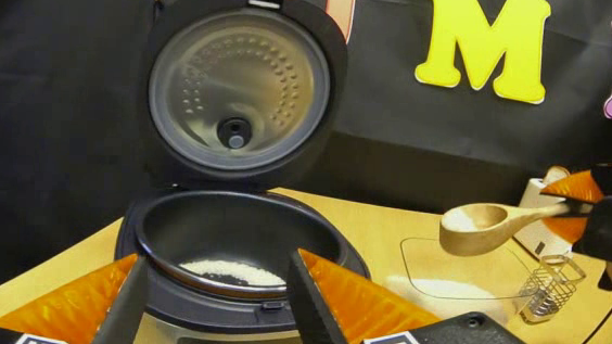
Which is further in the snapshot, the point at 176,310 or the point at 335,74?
the point at 335,74

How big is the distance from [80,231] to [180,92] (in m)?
0.819

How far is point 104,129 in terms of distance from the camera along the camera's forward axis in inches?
32.03

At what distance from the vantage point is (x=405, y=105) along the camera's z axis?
771 mm

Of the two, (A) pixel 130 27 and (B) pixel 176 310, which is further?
(A) pixel 130 27

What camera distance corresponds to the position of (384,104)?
0.782 metres

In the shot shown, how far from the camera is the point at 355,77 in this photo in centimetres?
78.1

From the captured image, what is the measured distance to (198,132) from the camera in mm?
351

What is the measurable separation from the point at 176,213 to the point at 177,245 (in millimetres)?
39

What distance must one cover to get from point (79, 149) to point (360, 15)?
831mm

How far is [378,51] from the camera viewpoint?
0.755 meters

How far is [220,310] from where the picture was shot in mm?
206

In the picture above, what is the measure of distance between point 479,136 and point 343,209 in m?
0.377

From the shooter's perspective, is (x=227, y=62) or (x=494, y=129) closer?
(x=227, y=62)

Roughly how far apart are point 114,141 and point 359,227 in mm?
698

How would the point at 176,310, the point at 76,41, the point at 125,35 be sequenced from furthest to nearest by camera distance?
the point at 125,35 → the point at 76,41 → the point at 176,310

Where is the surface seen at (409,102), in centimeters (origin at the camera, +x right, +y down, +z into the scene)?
(24.8, -17.2, 76.7)

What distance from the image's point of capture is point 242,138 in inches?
14.33

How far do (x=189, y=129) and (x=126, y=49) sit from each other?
2.119 ft

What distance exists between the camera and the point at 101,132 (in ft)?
2.657

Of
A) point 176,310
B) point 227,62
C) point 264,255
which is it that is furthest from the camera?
point 264,255

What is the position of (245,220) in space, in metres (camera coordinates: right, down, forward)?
(-0.063, 0.061, 0.369)

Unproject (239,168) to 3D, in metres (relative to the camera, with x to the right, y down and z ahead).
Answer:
(-0.074, -0.004, 0.378)
